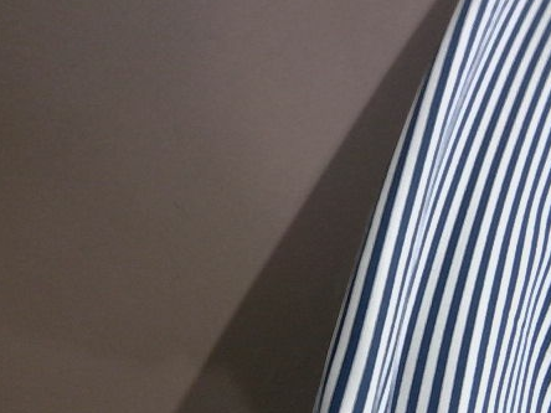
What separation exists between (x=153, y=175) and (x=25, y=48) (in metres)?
0.069

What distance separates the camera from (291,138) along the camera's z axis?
0.750 feet

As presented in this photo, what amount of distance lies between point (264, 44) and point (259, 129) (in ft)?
0.114

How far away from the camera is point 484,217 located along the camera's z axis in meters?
0.216

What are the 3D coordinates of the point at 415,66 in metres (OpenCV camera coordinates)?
(0.056, -0.057, 0.233)

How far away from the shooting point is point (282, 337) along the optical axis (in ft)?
0.718

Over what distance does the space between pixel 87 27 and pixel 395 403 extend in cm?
18.2

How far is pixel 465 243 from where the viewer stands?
0.213m

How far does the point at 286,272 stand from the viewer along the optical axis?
0.222 m

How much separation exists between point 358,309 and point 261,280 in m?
0.046

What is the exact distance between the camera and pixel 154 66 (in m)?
0.230

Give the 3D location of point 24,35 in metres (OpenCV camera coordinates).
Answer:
(-0.096, -0.065, 0.230)

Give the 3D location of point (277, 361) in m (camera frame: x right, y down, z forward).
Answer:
(0.001, 0.059, 0.218)

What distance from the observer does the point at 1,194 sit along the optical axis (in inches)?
8.77

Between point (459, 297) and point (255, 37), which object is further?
point (255, 37)

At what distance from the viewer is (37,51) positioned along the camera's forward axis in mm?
230

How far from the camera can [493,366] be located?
0.207 meters

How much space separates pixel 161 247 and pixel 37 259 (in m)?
0.045

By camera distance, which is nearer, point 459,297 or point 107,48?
point 459,297

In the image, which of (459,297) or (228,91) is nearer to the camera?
(459,297)

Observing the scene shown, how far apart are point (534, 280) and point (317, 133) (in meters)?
0.103
